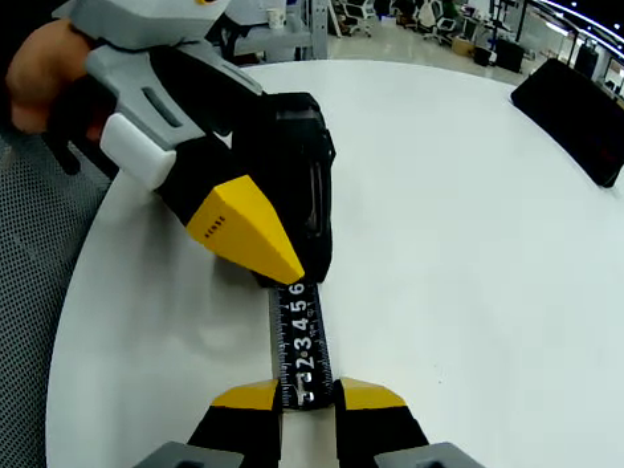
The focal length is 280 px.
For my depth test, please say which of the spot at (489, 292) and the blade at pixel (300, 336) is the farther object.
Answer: the spot at (489, 292)
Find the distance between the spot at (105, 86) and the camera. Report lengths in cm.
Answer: Roughly 8.2 cm.
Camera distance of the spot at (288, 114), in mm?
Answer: About 117 mm.
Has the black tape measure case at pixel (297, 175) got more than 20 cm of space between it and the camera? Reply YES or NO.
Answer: NO.
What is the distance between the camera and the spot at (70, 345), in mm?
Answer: Looks like 124 mm.
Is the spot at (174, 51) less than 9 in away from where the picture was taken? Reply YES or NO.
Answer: YES.
